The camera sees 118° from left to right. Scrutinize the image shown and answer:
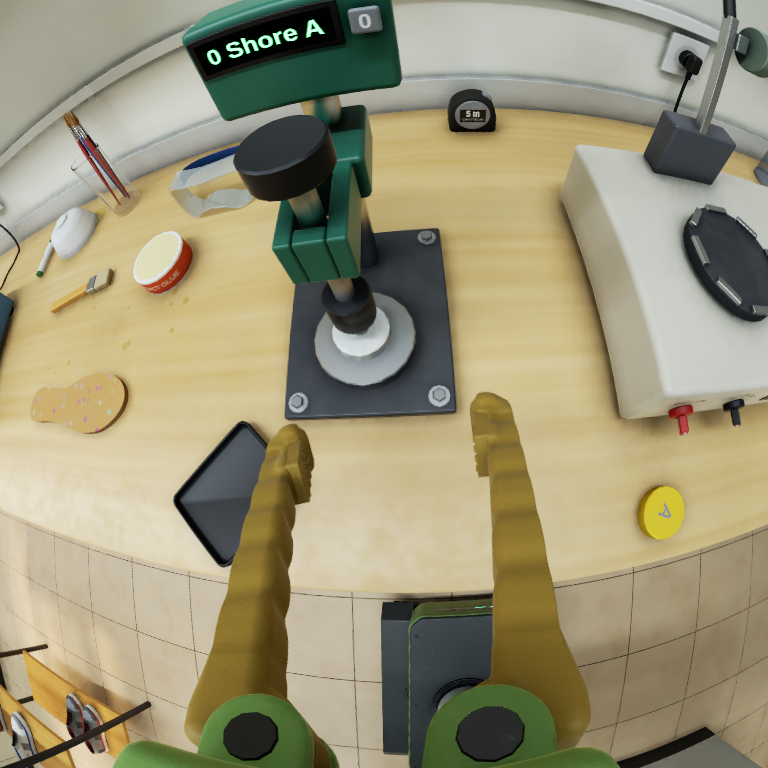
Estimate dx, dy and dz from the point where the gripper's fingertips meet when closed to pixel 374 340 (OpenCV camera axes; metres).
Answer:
(-0.011, -0.063, 0.163)

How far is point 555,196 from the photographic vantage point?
1.367 feet

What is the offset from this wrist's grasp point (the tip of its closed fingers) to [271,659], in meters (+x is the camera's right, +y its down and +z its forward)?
(-0.025, 0.031, -0.115)

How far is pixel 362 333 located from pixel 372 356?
0.02 metres

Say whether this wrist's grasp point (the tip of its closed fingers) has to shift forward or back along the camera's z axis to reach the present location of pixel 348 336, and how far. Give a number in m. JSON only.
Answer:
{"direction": "forward", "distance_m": 0.168}

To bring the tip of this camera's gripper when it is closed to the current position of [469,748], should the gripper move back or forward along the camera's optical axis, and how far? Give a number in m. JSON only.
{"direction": "back", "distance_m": 0.141}

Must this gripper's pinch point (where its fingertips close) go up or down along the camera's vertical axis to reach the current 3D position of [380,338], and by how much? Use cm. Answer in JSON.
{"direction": "up", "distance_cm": 6.5}

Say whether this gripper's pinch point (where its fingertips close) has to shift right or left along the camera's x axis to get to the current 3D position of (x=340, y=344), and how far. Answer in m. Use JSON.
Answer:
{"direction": "left", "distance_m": 0.043}

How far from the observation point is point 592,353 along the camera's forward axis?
1.147 feet

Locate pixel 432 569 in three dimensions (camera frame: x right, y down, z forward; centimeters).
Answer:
(4.5, 17.0, 31.1)

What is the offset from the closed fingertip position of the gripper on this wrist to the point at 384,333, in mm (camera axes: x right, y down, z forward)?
(-2, -69, 164)

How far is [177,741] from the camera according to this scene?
93.9 cm

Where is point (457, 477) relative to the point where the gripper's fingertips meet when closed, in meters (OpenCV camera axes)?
(0.065, 0.063, 0.162)

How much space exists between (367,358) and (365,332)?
0.02 m

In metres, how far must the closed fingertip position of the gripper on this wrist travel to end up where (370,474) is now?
0.18

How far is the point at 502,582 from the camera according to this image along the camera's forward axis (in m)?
0.07

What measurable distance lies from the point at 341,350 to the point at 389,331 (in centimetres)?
4.7

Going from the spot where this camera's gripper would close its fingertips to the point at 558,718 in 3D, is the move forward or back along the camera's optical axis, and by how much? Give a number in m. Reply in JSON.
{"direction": "back", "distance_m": 0.138}

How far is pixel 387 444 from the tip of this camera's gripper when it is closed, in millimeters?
183

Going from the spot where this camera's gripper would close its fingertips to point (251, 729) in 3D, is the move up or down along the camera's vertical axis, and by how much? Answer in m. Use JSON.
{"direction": "down", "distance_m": 0.029}
